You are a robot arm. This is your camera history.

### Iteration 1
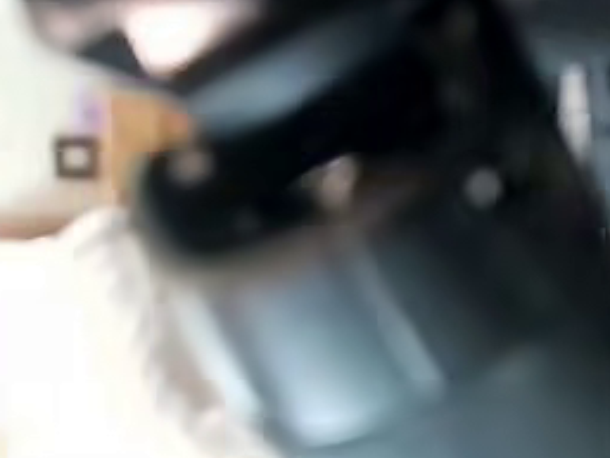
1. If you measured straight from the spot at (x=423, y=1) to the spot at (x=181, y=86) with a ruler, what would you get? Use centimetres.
about 2.5 cm

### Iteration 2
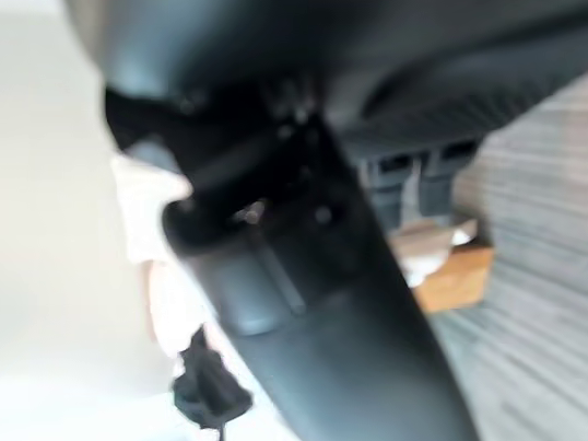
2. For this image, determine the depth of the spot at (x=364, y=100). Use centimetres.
about 7.1 cm
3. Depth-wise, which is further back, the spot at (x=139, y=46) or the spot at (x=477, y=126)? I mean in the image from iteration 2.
the spot at (x=477, y=126)
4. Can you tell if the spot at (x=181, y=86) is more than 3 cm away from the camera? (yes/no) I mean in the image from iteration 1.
yes
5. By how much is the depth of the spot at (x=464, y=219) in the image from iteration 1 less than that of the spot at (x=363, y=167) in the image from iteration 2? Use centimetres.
5.2 cm
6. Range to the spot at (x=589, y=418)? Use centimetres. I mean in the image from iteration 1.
about 6.6 cm
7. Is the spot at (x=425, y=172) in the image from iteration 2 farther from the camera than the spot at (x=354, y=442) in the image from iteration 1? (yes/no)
yes
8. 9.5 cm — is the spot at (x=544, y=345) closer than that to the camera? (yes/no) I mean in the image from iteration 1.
yes
